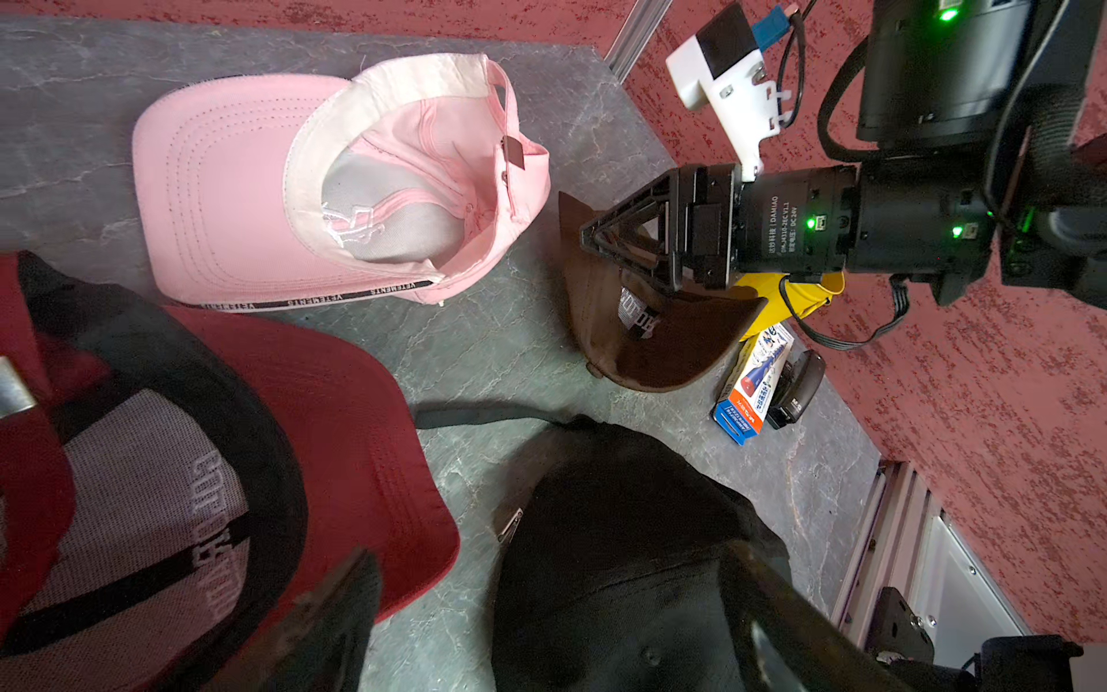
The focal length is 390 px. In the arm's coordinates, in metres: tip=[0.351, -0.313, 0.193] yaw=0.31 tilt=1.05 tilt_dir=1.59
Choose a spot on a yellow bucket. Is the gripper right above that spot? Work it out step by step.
Yellow bucket: at (809, 296)
Going straight down, the gripper lands at: (436, 570)
Gap right in the picture ≈ 0.338 m
Gap up in the picture ≈ 0.233 m
Picture right, in the arm's axes = (cos(yaw), sin(yaw)) = (cos(0.31), sin(0.31)) = (0.952, 0.305)
Picture up, in the arm's axes = (-sin(yaw), cos(yaw)) = (-0.305, 0.952)
Move = gap right * picture right + gap up * picture up = 0.338 * (0.952, 0.305) + 0.233 * (-0.305, 0.952) = (0.251, 0.325) m
Target = tip + move = (0.351, -0.313) + (0.251, 0.325) = (0.602, 0.012) m
Length of the move = sqrt(0.251^2 + 0.325^2) = 0.411 m
Lined up (within 0.02 m)? 0.411 >= 0.02, so no
